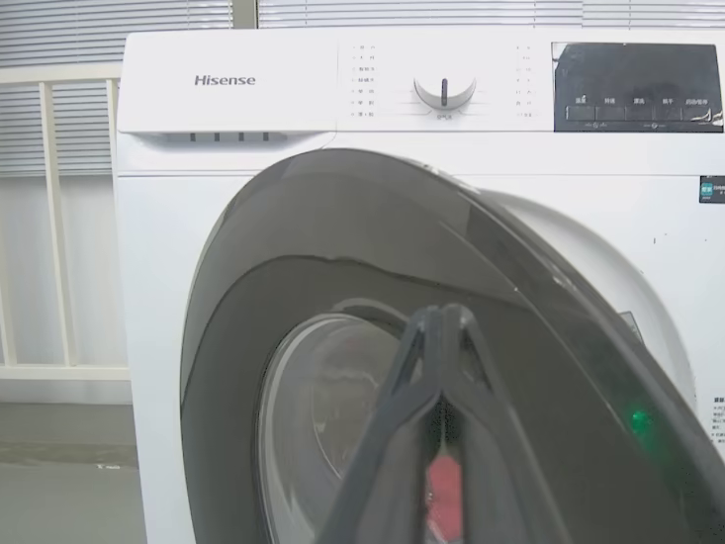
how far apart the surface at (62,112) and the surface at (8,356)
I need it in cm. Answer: about 66 cm
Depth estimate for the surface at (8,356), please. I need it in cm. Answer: about 141 cm
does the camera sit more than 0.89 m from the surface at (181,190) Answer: nope
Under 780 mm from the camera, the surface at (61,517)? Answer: nope
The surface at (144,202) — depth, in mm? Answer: about 470 mm
